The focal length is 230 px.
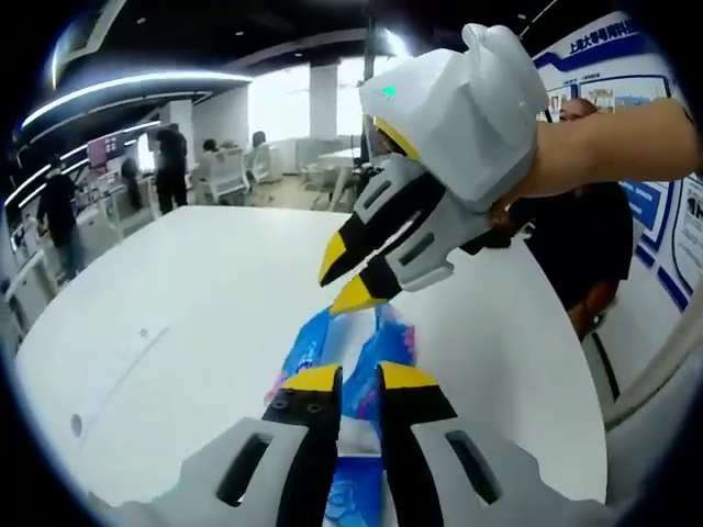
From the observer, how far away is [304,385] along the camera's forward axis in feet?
0.269

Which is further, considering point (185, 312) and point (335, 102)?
point (335, 102)

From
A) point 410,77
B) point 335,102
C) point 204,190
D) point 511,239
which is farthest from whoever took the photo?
point 335,102

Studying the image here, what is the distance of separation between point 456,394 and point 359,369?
108 millimetres

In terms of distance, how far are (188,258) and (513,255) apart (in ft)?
2.206

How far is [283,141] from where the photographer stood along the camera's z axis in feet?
13.538

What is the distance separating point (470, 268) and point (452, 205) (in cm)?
28.8

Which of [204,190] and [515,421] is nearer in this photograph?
[515,421]

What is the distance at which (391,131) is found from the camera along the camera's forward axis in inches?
3.36

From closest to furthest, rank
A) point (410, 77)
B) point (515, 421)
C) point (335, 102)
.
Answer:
point (410, 77)
point (515, 421)
point (335, 102)

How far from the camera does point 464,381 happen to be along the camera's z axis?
0.192 metres

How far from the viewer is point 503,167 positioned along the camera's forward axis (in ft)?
0.253

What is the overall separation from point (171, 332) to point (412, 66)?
0.359 metres

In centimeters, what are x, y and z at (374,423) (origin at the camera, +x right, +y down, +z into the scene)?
(1.0, 11.5, 13.6)

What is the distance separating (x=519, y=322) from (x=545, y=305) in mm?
81

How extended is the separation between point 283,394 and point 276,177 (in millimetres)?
4877

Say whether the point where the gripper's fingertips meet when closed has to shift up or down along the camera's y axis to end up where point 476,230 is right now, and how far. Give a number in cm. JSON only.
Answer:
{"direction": "up", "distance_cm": 6.7}

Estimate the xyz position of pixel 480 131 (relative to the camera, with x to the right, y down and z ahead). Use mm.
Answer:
(45, -49, 69)

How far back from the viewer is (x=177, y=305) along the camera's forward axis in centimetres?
26.5

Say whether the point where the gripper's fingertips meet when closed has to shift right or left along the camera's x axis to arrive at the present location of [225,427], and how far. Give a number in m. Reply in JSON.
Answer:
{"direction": "left", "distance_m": 0.117}

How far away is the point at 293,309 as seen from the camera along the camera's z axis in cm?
28.1

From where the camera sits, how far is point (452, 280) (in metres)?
0.337

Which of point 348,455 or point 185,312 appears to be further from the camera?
point 185,312

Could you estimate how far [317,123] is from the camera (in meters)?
4.042

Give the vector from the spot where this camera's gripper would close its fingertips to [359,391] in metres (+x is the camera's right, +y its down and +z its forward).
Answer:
(0.002, 0.040, 0.019)

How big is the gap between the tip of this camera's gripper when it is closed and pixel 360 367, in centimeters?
3.8

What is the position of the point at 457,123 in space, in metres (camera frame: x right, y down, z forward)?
(0.036, -0.051, 0.069)
